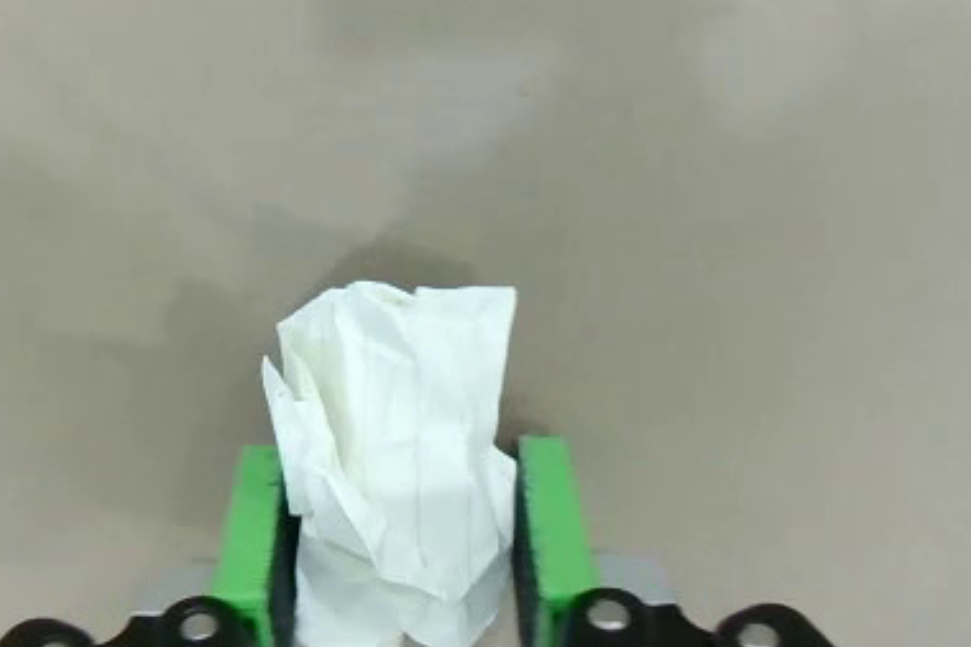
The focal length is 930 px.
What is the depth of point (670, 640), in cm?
9.8
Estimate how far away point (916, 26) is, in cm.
12.7
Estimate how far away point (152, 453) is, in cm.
16.5
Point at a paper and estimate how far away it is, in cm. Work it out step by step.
Pixel: (384, 387)
Edges: (288, 486), (513, 488)
Apparent size = sqrt((513 - 288)**2 + (488 - 486)**2) = 225 px
Real size ~ 3.2 cm
Distance from the camera = focal length * real size / apparent size = 930 * 3.2 / 225 = 13.2 cm
